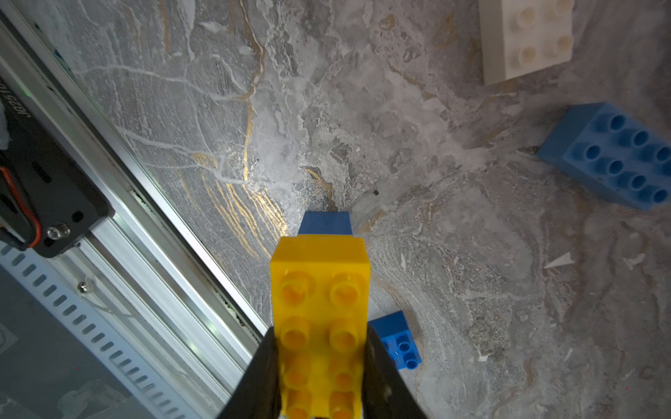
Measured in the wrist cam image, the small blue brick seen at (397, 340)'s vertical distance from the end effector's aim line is 3 inches down.
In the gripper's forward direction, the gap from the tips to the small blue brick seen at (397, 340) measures 2 inches.
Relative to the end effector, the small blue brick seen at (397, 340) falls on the right.
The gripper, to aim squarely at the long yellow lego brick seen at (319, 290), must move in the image up.
